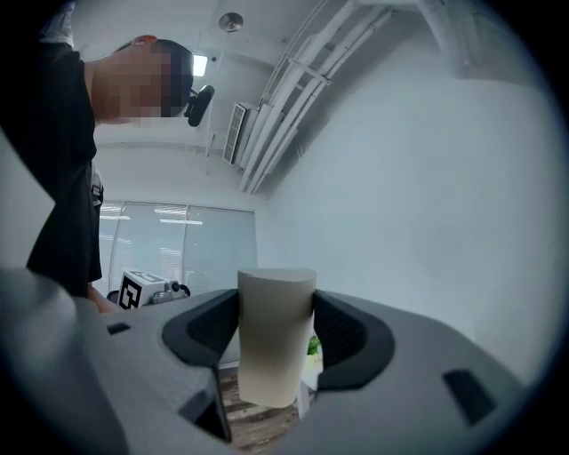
In camera coordinates, the cup at (275, 341) has a depth of 0.08 metres.
The distance between the lens and the point at (321, 184) is 1.25 metres.
The distance of the cup at (275, 341) from the point at (219, 179) is about 2.43 metres.
From the viewpoint of this photo, the point at (324, 131) is 1.19 metres away.
As the crow flies, the point at (324, 131) to the point at (332, 113) is 0.21 metres.
Of the point at (332, 113) and the point at (219, 179), the one sitting further away is the point at (219, 179).
